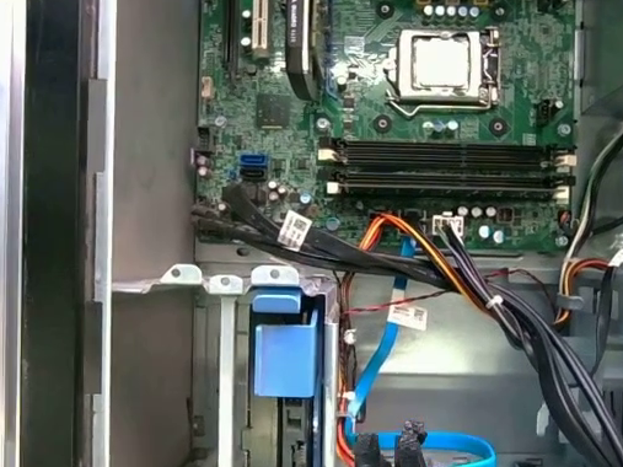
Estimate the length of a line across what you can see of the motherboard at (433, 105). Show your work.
Actual span ≈ 24.2 cm
Edge pixels: (199, 100), (573, 108)
Apparent span = √((573 - 199)² + (108 - 100)²) = 374 px
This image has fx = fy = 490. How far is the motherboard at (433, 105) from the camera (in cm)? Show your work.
Distance from the camera = focal length × actual span / apparent span = 490 × 24.2 / 374 = 31.7 cm
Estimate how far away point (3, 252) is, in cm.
33.6
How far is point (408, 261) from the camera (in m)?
0.269
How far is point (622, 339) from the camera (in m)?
0.251
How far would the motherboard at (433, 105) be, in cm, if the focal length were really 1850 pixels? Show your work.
Distance from the camera = focal length × actual span / apparent span = 1850 × 24.2 / 374 = 119.7 cm
